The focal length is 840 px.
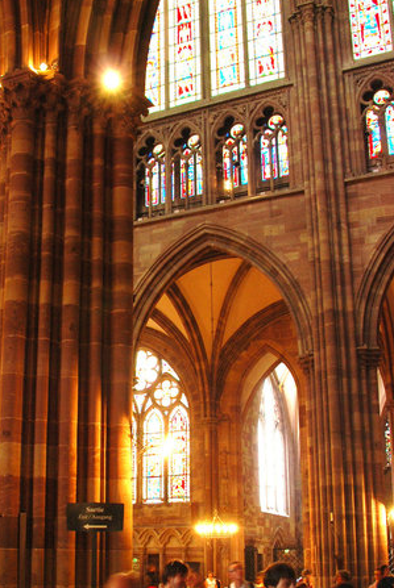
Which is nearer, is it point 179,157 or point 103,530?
point 103,530

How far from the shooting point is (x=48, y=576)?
9.07 meters

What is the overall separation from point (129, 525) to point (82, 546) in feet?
2.22

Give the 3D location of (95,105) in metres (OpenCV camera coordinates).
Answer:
(-1.31, -2.41, 11.04)

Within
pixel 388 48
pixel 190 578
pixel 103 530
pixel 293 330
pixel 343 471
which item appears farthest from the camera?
pixel 293 330

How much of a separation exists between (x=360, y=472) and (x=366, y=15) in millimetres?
11173

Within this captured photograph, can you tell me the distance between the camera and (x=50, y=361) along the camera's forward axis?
9.85 meters

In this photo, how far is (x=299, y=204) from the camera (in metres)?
20.1

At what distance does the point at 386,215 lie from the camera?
19.2m

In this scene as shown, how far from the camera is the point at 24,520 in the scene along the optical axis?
9.04 m

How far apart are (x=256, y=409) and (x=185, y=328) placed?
19.2ft

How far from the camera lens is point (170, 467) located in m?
27.2

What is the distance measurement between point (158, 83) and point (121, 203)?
13041mm

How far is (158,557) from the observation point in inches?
1019

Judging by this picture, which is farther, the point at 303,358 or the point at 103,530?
the point at 303,358

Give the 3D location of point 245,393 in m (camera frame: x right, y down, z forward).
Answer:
(1.60, 3.29, 27.51)

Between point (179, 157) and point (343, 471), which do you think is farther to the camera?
point (179, 157)

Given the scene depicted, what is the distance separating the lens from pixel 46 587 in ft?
29.6

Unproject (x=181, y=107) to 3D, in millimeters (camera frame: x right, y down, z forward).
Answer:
(-435, -4835, 22500)

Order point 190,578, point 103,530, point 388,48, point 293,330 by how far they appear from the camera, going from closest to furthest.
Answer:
1. point 190,578
2. point 103,530
3. point 388,48
4. point 293,330

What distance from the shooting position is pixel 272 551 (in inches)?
1154

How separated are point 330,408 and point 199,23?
11.4 meters

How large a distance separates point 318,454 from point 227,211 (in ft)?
21.6
